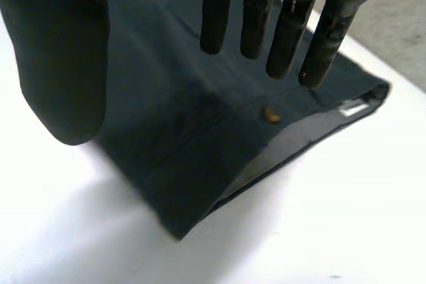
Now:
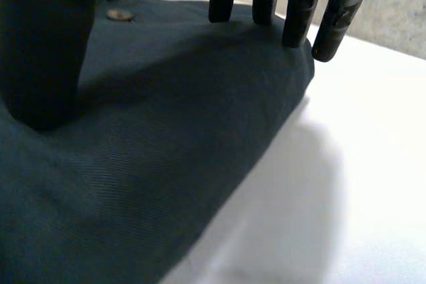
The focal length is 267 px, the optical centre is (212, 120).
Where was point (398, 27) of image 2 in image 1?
[390, 45]
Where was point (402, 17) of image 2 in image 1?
[395, 38]
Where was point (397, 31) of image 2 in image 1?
[389, 47]
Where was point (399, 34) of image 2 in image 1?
[389, 50]
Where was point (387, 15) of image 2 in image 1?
[386, 33]
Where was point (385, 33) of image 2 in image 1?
[380, 46]
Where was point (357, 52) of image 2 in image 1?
[354, 54]
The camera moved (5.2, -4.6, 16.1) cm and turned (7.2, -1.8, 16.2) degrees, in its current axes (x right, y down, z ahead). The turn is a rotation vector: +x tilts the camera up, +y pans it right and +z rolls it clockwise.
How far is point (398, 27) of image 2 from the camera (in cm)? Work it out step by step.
Same point in image 1: (390, 45)
Lens distortion: small
Without the rotation = (390, 45) rotated by (-7.2, 1.8, -16.2) degrees = (372, 32)
Parallax in x = 372 − 398 = -26 px
Pixels from centre = 372 − 212 = 160 px
Depth = (focal length × move right − pixels from centre × move ahead) ÷ parallax = (267 × 5.2 − 160 × 16.1) ÷ (-26) = (1388.4 − 2576) ÷ (-26) = -1187.6 ÷ (-26) = 45.7 cm
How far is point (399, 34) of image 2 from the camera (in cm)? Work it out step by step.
Same point in image 1: (389, 50)
Lens distortion: small
Without the rotation = (389, 50) rotated by (-7.2, 1.8, -16.2) degrees = (373, 37)
Parallax in x = 373 − 399 = -26 px
Pixels from centre = 373 − 212 = 161 px
Depth = (focal length × move right − pixels from centre × move ahead) ÷ parallax = (267 × 5.2 − 161 × 16.1) ÷ (-26) = (1388.4 − 2592.1) ÷ (-26) = -1203.7 ÷ (-26) = 46.3 cm
